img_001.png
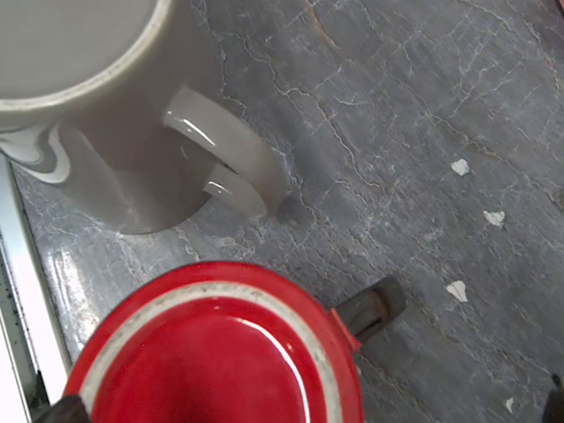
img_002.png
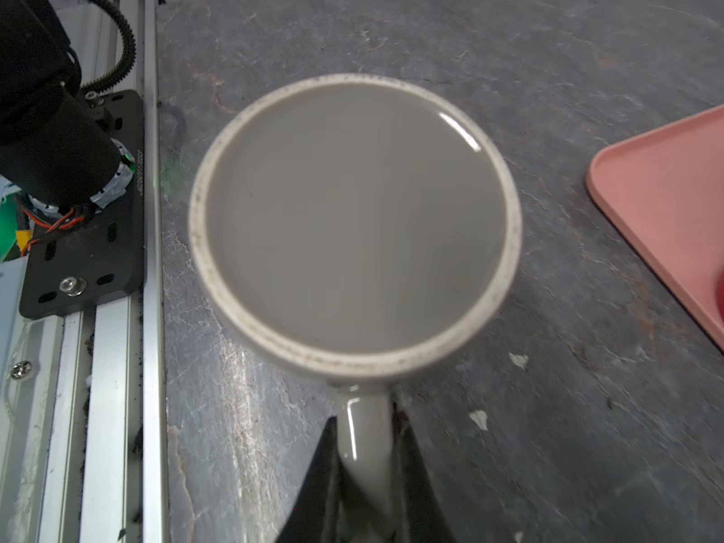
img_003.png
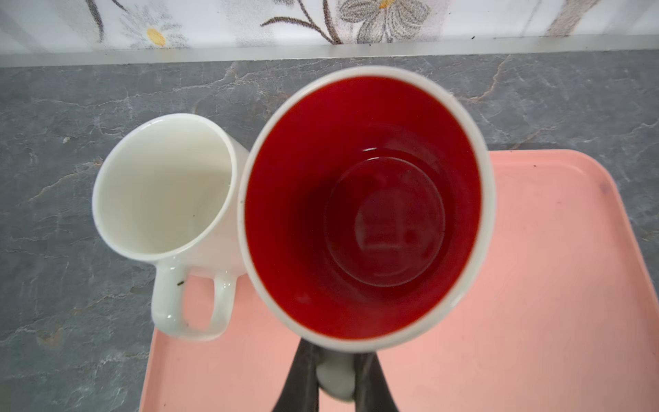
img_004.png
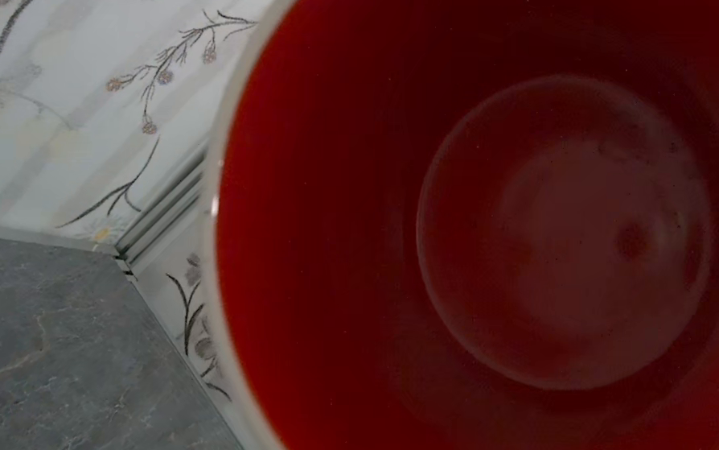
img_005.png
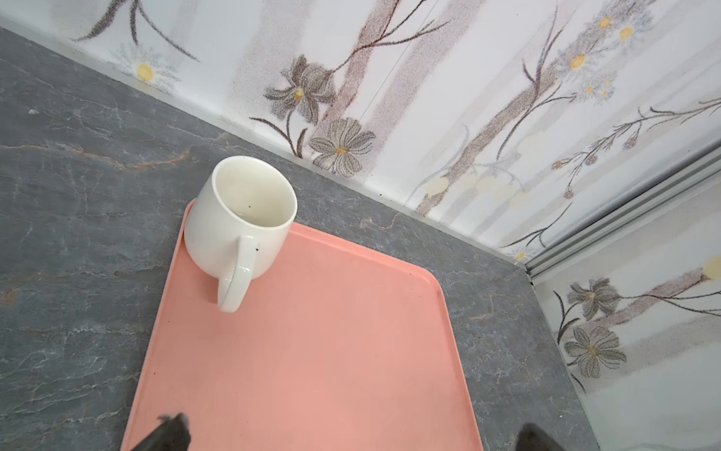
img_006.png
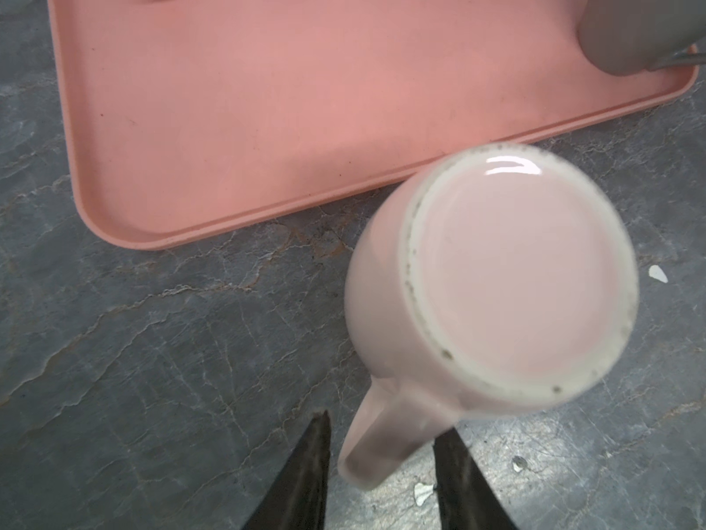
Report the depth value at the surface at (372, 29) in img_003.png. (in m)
The scene depth at the surface at (372, 29) in img_003.png is 0.282m.

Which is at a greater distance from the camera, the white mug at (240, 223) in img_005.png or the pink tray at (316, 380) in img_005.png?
Of the white mug at (240, 223) in img_005.png and the pink tray at (316, 380) in img_005.png, the camera is farther from the pink tray.

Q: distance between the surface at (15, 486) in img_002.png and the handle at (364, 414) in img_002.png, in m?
The estimated distance from the handle at (364, 414) in img_002.png to the surface at (15, 486) in img_002.png is 0.215m.

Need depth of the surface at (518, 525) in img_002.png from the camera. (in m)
The camera is separated from the surface at (518, 525) in img_002.png by 0.153m.

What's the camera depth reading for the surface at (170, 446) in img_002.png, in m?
Along the camera's viewing axis, the surface at (170, 446) in img_002.png is 0.175m out.

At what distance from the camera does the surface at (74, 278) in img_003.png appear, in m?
The image puts the surface at (74, 278) in img_003.png at a depth of 0.204m.

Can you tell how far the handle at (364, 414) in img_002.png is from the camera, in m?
The handle at (364, 414) in img_002.png sits 0.074m from the camera.

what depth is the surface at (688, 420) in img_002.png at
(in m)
The camera is separated from the surface at (688, 420) in img_002.png by 0.168m.

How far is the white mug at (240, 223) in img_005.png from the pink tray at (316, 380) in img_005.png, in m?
Straight-line distance, the white mug at (240, 223) in img_005.png to the pink tray at (316, 380) in img_005.png: 0.168m.

